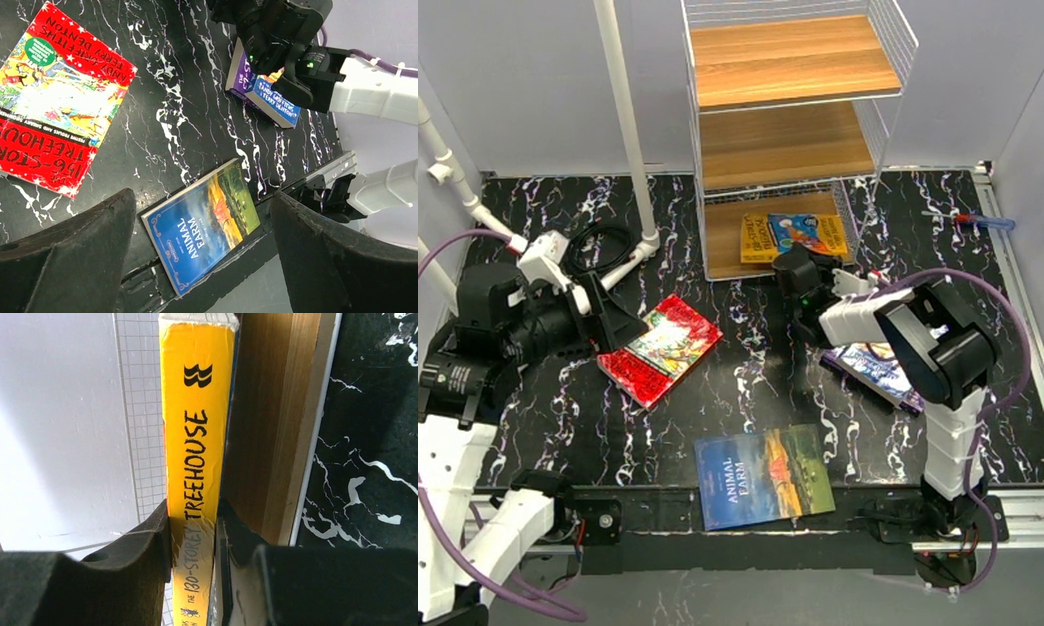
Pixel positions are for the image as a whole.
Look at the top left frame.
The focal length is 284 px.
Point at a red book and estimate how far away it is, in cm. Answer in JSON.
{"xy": [42, 98], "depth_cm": 31.7}
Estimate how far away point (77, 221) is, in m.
0.095
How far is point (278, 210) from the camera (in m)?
0.133
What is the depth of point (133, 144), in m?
0.409
